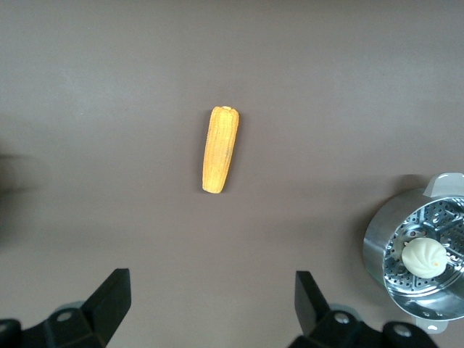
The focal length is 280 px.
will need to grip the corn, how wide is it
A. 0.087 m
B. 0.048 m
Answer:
B
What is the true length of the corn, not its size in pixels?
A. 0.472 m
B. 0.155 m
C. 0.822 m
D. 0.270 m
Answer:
B
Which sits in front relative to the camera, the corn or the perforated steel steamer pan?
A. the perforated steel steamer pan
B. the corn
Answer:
B
